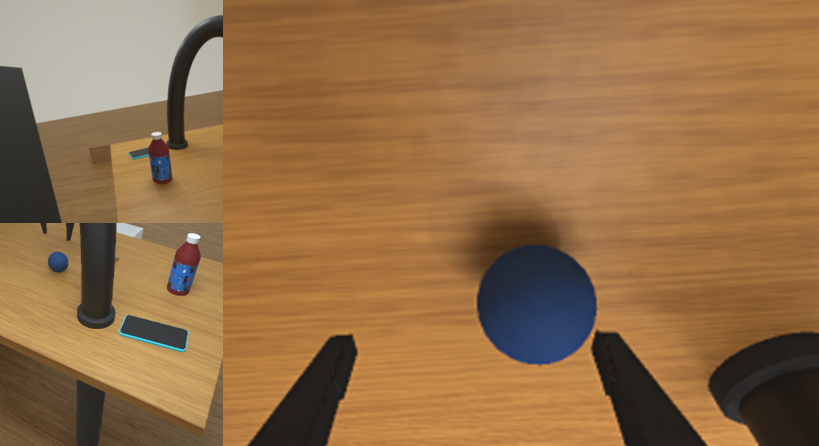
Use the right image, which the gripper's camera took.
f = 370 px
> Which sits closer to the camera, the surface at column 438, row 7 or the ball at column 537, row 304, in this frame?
the surface at column 438, row 7
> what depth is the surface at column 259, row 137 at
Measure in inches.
5.5 in
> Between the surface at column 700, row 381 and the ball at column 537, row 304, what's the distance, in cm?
21.1 cm
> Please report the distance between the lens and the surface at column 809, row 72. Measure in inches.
6.5 in
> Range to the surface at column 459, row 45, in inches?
5.4 in
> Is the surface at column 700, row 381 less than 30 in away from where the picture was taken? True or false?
true
